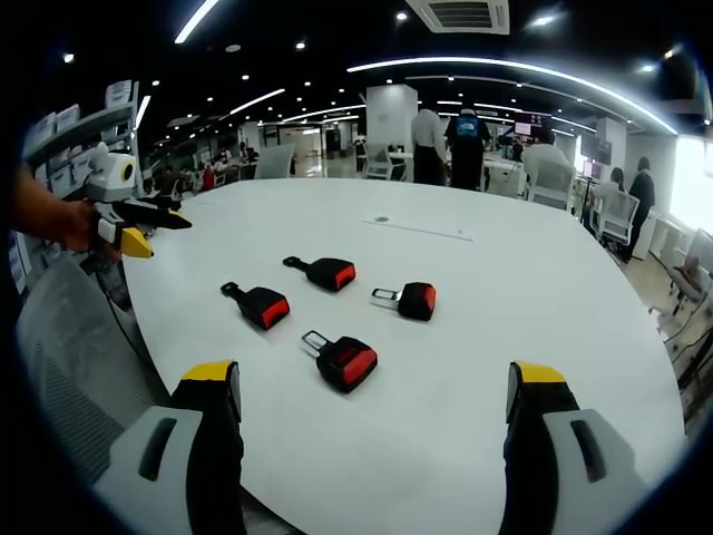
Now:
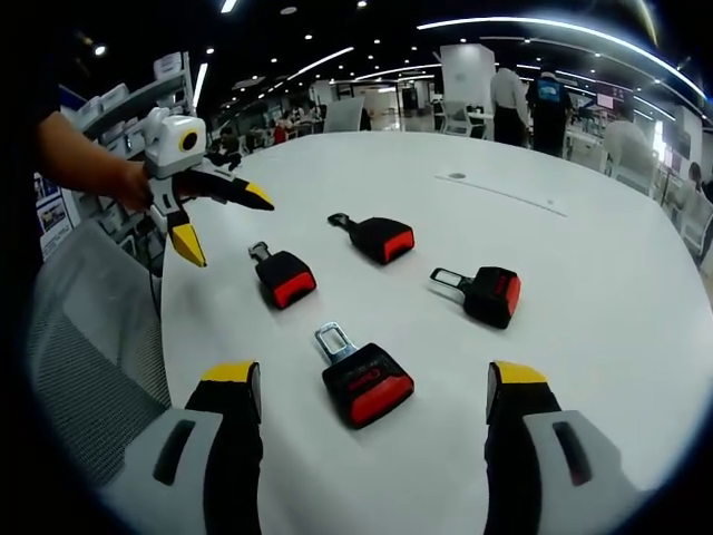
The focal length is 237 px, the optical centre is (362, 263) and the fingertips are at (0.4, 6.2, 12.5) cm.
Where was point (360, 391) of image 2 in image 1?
[346, 362]
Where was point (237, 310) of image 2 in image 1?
[228, 336]
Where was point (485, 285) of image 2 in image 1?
[410, 294]
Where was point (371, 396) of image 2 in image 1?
[354, 364]
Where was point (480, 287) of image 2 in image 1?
[407, 296]
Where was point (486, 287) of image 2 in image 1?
[411, 295]
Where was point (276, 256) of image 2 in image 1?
[253, 291]
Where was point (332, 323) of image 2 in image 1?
[311, 329]
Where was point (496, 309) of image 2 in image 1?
[420, 308]
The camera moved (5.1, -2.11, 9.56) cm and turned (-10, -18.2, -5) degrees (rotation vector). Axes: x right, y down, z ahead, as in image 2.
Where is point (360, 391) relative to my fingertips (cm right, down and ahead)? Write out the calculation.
Match in image 1: (346, 362)
Lens distortion: small
Without the rotation = (346, 362) rotated by (10, 18.2, 5) degrees = (415, 319)
Disparity in y = 319 - 391 = -72 px
Pixels from centre = 319 - 263 = 56 px
Depth = (focal length * move down - pixels from centre * move ahead) / disparity = (237 * (-2.11) - 56 * 9.56) / (-72) = (-500.07 - 535.36) / (-72) = -1035.43 / (-72) = 14.4 cm
Right of the camera ≈ -0.1 cm
Down from the camera ≈ 8.7 cm
Offset = (right, down, depth) - fingertips = (-0.1, 8.7, 14.4) - (0.4, 6.2, 12.5) = (-0.5, 2.5, 1.9) cm
Between the fingers? no
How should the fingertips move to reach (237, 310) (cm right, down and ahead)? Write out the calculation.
Match in image 1: (228, 336)
Lens distortion: too large to triangulate
Estimated depth ≈ 24.7 cm
Right of the camera ≈ -14.7 cm
Down from the camera ≈ 5.5 cm
Offset = (right, down, depth) - fingertips = (-14.7, 5.5, 24.7) - (0.4, 6.2, 12.5) = (-15.1, -0.7, 12.2) cm
Between the fingers? no
